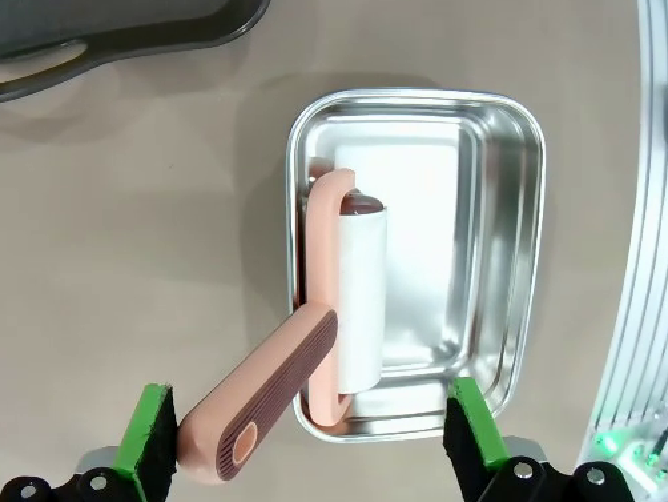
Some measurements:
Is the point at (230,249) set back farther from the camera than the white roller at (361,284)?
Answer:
Yes
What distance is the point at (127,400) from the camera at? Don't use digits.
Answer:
Twelve inches
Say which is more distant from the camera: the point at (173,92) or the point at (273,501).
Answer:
The point at (273,501)
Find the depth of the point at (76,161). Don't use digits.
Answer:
Ten inches
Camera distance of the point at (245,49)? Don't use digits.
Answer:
Ten inches
